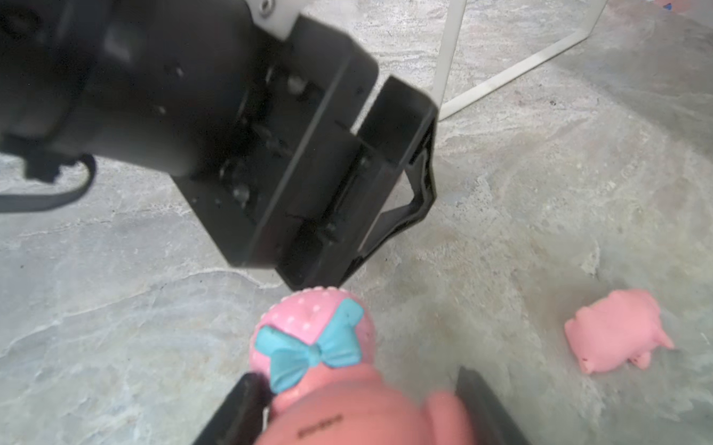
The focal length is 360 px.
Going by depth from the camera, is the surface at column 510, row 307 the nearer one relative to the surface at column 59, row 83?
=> nope
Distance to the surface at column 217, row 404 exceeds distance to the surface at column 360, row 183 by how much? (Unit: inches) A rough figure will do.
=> 3 inches
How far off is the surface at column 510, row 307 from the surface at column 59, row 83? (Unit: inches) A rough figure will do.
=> 8 inches
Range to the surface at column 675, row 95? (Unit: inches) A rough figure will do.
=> 12 inches
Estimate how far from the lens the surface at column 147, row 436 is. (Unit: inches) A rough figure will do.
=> 7 inches
